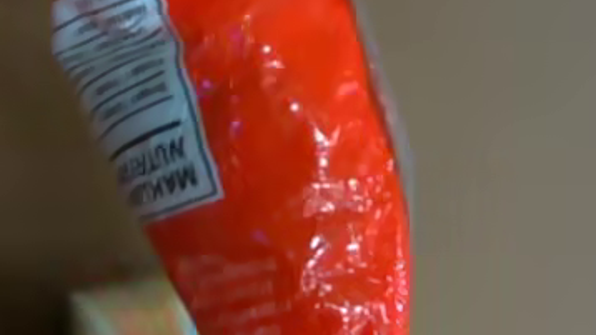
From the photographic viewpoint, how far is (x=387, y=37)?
352 millimetres

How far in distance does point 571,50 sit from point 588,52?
1.3cm

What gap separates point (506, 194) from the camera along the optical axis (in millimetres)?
411

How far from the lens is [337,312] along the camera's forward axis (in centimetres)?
6.3

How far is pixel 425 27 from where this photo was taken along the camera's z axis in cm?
35.3

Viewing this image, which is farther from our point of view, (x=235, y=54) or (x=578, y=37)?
(x=578, y=37)

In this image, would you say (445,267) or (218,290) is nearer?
(218,290)

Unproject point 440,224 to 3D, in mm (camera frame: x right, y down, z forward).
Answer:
(109, 43, 418)

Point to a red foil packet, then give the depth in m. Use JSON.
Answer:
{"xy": [253, 145], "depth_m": 0.062}

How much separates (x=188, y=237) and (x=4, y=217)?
0.17 metres

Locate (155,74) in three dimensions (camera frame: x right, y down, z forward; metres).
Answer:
(-0.017, -0.011, 0.062)

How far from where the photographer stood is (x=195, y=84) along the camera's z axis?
2.44 inches

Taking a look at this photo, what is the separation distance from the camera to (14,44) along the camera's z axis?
228 mm

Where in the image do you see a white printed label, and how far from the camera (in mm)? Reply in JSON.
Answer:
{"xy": [130, 79], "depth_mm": 63}

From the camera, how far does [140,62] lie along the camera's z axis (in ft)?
0.20

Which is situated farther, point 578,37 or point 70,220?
point 578,37

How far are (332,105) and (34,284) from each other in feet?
0.62

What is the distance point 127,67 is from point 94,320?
173 mm

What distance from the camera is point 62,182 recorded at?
240 mm
